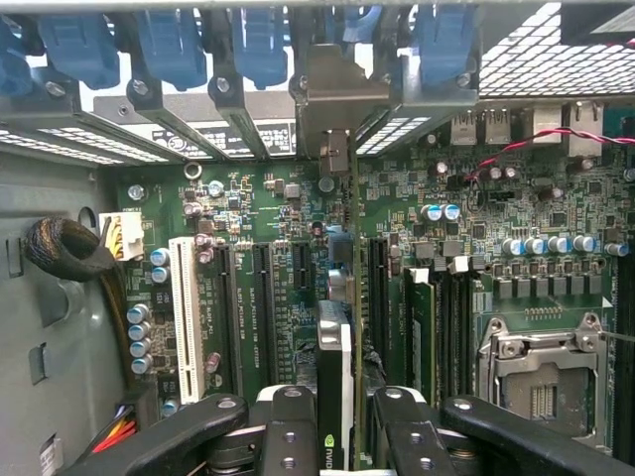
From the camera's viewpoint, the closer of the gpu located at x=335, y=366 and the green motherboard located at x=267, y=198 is the gpu.
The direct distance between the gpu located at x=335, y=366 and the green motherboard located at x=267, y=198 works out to 10.7 cm.
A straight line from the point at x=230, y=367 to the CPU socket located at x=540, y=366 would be 17.4 cm long.
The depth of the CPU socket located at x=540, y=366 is 21.9 cm.
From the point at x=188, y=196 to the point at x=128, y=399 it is 10.7 cm.
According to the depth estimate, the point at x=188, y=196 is 20.5 cm from the camera.
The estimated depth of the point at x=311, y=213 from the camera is 20.9 cm.
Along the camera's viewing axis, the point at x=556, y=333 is 21.9 cm out.
